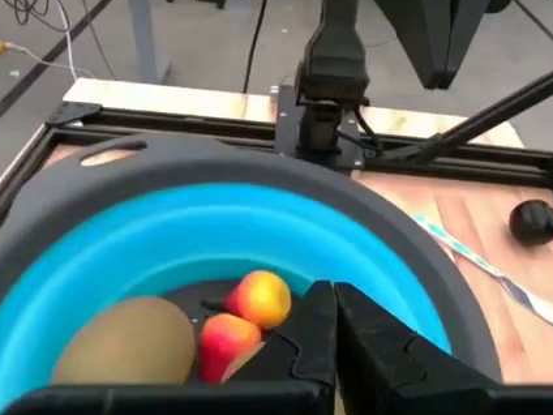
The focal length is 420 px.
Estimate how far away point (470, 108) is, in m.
2.493
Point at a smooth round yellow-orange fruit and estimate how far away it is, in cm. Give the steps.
Location: (133, 345)
Endpoints: (70, 341), (194, 340)
Size in the image = √((194 - 70)² + (341 - 340)²) = 124 px
Real size ≈ 5.1 cm
Depth = focal length · real size / size in the image = 420 · 5.1 / 124 = 17.3 cm
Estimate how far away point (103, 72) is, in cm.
234.8
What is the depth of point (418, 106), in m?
2.453
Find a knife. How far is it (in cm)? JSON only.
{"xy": [524, 298], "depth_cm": 47.7}
